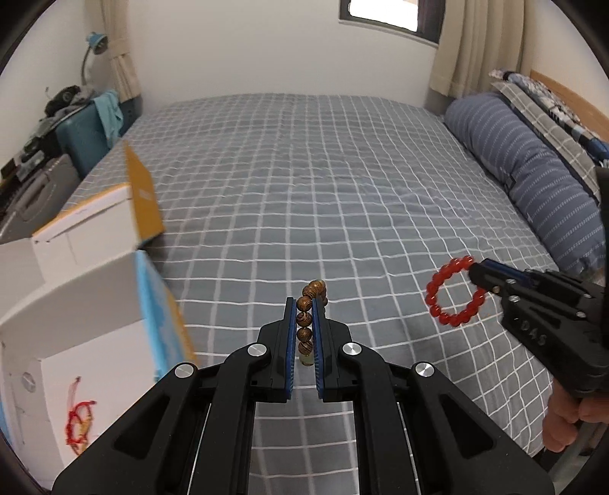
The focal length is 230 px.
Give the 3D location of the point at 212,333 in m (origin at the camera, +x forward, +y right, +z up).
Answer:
(0.265, -0.114, -0.104)

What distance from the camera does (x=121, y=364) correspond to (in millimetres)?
216

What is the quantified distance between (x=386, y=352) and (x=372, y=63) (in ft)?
3.723

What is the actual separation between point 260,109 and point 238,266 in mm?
738

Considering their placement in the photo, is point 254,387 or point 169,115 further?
point 169,115

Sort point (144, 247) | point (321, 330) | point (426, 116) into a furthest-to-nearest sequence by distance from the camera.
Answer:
1. point (426, 116)
2. point (144, 247)
3. point (321, 330)

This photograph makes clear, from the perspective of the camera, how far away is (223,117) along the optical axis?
29.75 inches

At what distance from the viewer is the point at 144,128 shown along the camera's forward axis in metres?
0.739

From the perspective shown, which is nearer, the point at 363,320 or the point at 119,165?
the point at 363,320

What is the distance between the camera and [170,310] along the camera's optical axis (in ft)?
0.758

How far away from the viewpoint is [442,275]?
0.186 meters

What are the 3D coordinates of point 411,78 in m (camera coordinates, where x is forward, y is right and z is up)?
(0.821, 0.530, 0.836)

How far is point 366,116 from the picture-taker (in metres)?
0.794

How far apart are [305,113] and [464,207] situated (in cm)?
65.7

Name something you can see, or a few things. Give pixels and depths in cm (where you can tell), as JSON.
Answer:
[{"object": "grey case", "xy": [35, 198]}, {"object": "bed", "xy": [324, 183], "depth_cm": 51.7}, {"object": "red string bracelet", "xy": [80, 422]}, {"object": "teal case", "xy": [89, 133]}, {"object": "blue striped pillow", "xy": [533, 178]}, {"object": "brown wooden bead bracelet", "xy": [310, 300]}]

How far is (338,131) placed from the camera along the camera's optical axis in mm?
728

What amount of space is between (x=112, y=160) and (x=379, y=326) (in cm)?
97.9

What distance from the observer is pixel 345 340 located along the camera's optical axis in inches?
3.29
